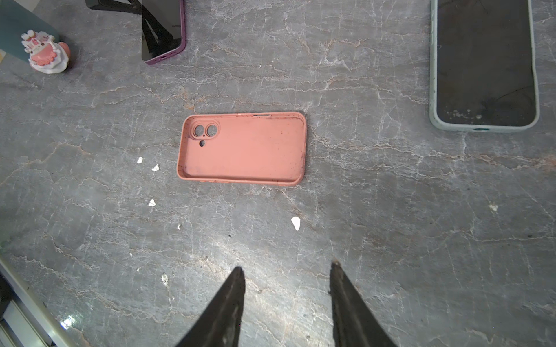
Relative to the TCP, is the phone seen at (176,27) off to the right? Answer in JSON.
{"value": false}
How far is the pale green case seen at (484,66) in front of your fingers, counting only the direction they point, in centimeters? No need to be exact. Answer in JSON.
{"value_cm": 13}
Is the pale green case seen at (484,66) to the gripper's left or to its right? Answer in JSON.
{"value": "right"}
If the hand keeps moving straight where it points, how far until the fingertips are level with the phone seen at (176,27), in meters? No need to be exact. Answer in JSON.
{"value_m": 0.28}
